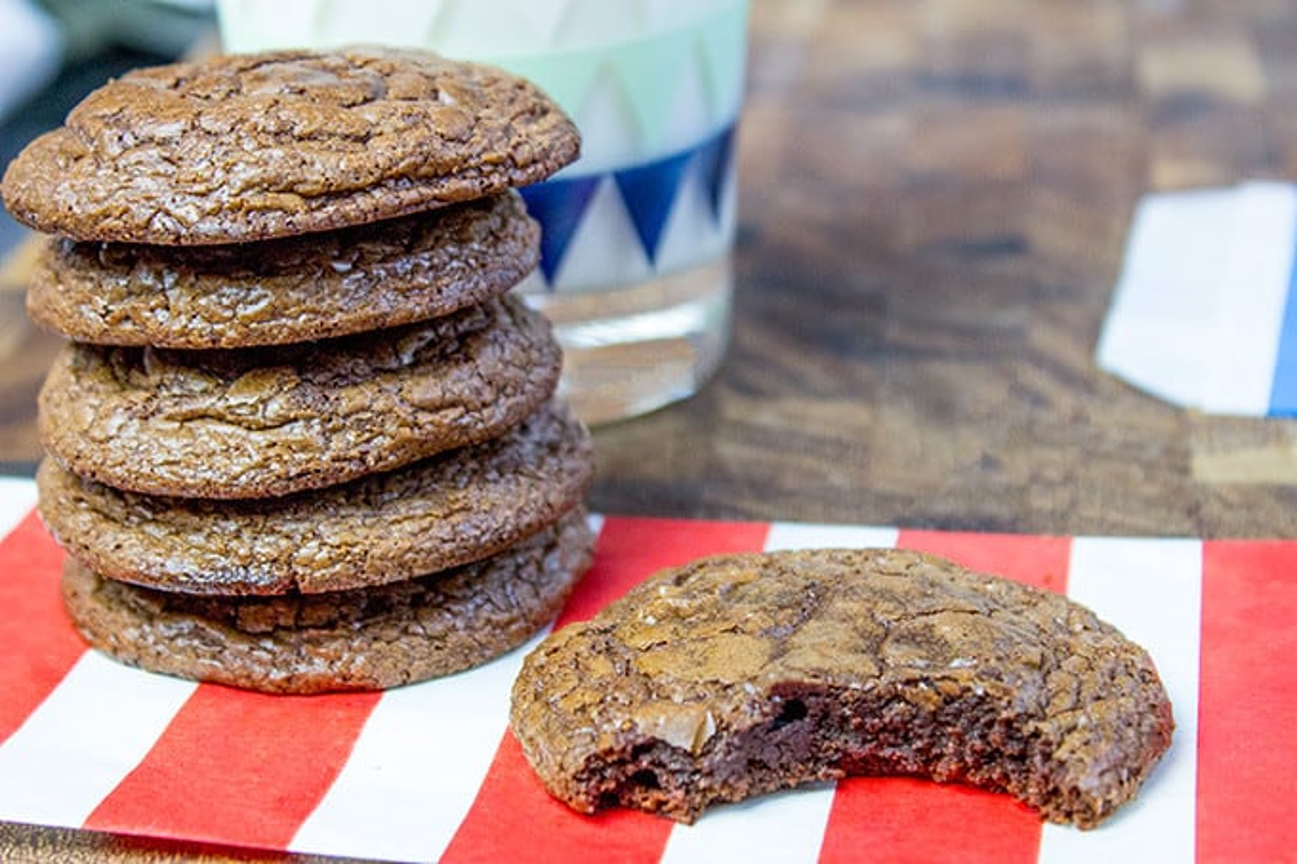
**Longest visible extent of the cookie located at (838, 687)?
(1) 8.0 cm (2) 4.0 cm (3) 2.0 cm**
(1)

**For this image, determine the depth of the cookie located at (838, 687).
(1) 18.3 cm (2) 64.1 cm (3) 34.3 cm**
(3)

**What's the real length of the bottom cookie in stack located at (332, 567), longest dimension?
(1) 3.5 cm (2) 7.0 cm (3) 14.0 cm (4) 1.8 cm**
(2)

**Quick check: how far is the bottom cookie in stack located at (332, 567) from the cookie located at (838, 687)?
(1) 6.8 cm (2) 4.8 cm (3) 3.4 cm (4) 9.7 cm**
(1)

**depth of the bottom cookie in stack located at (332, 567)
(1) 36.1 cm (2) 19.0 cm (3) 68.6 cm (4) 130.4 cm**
(1)

